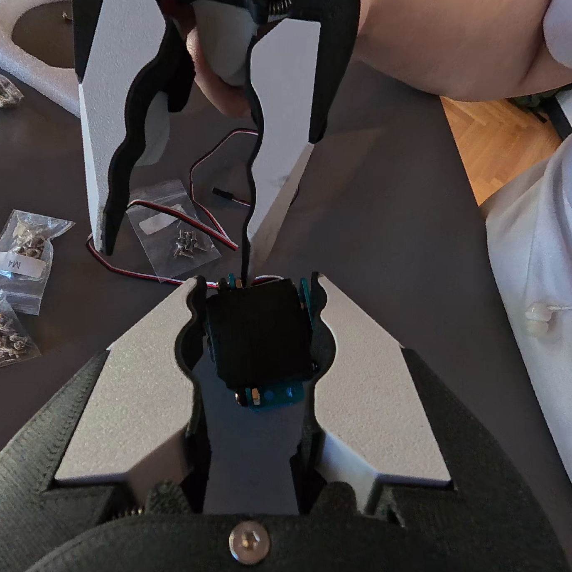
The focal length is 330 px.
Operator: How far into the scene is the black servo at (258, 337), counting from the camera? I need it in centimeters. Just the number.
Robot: 13.5
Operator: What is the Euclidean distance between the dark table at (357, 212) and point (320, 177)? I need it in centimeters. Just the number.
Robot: 3.8
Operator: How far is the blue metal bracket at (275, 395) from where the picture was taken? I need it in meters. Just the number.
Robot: 0.136
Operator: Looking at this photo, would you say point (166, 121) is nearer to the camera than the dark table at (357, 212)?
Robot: yes
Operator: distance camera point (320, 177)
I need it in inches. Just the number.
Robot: 10.1
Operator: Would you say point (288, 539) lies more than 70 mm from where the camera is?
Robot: no
